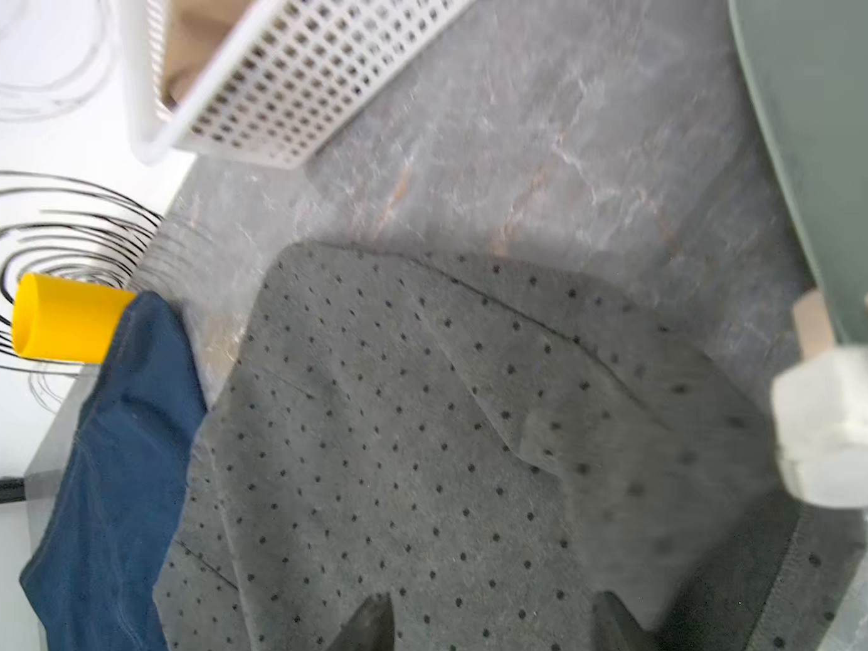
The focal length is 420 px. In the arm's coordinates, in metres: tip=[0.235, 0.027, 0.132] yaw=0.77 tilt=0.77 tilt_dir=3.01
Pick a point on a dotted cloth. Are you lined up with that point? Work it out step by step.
Dotted cloth: pixel (467, 443)
Going straight down, the gripper lands at: (630, 515)
Error right in the picture ≈ -0.087 m
Error up in the picture ≈ 0.030 m
Picture right, in the arm's axes = (cos(yaw), sin(yaw)) = (cos(0.77), sin(0.77)) = (0.718, 0.696)
Picture up, in the arm's axes = (-sin(yaw), cos(yaw)) = (-0.696, 0.718)
Move = error right × picture right + error up × picture up = -0.087 × (0.718, 0.696) + 0.030 × (-0.696, 0.718) = (-0.083, -0.039) m
Goal = tip + move = (0.235, 0.027) + (-0.083, -0.039) = (0.152, -0.012) m
Length of the move = √((-0.083)² + (-0.039)²) = 0.092 m
Lined up (within 0.02 m)? 0.092 ≥ 0.02, so no
